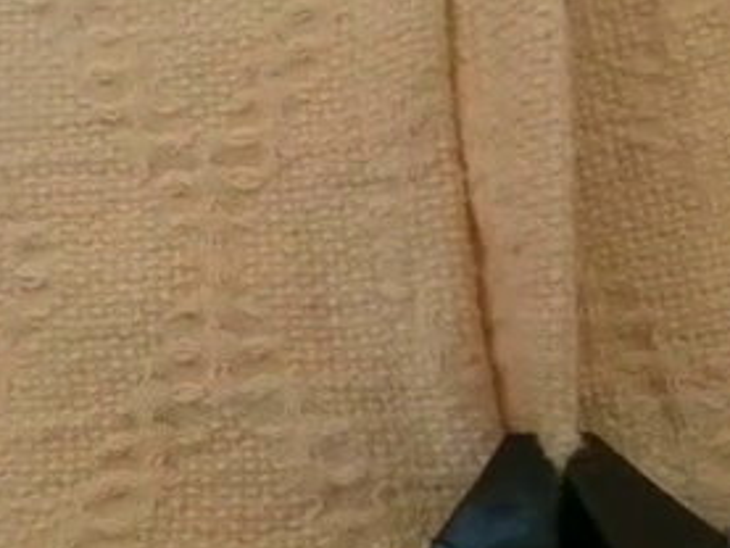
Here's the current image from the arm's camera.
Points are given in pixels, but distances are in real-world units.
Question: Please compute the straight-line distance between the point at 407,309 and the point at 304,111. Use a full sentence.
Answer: The 3D distance between the point at 407,309 and the point at 304,111 comes to 0.035 meters.

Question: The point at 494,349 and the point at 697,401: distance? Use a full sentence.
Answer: Going straight from the point at 494,349 to the point at 697,401 covers 0.028 meters.

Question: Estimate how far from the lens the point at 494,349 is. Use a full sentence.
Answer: The z-distance from the camera to the point at 494,349 is 0.117 meters.

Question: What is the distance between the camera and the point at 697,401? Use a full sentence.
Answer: Along the camera's viewing axis, the point at 697,401 is 0.110 meters out.

